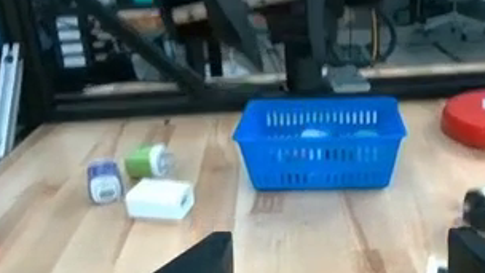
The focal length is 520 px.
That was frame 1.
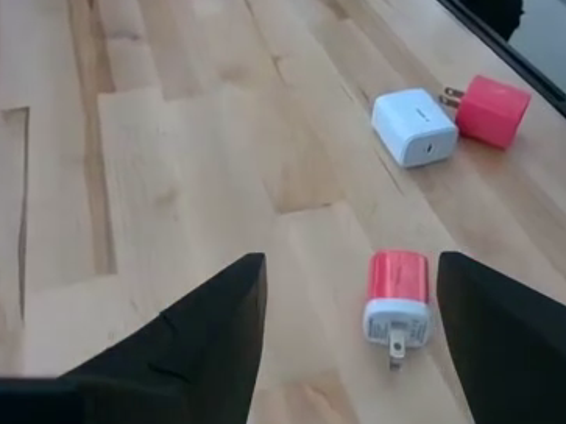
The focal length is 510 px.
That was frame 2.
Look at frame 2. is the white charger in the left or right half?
right

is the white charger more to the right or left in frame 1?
left

